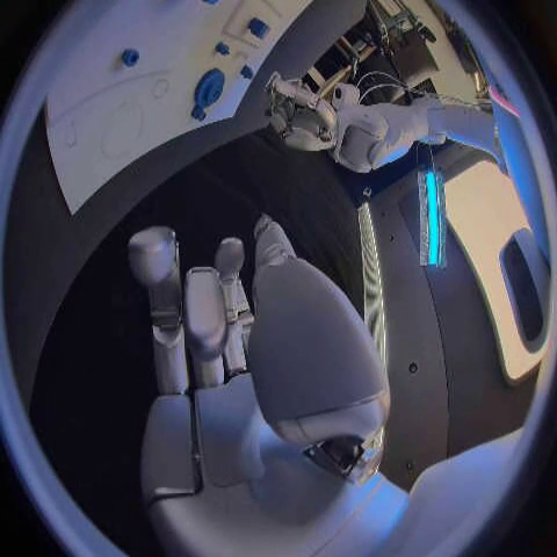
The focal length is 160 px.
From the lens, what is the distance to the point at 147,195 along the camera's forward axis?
0.249 metres

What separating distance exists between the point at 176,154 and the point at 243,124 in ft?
0.948

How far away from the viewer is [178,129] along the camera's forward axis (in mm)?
196

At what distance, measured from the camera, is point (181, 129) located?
20.4cm

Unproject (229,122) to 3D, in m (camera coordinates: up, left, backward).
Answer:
(0.355, 0.128, -0.347)

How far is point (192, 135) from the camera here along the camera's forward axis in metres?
0.255

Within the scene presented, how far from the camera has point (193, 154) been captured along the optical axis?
1.046 ft

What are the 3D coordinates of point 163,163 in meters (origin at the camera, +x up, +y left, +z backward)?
(0.187, 0.224, -0.234)

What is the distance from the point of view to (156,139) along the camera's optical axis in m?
0.166

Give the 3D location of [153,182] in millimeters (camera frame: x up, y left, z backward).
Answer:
(160, 251, -244)

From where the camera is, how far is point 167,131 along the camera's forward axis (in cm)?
17.7

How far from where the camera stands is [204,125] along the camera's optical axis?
10.59 inches

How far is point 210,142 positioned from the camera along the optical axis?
34.8cm
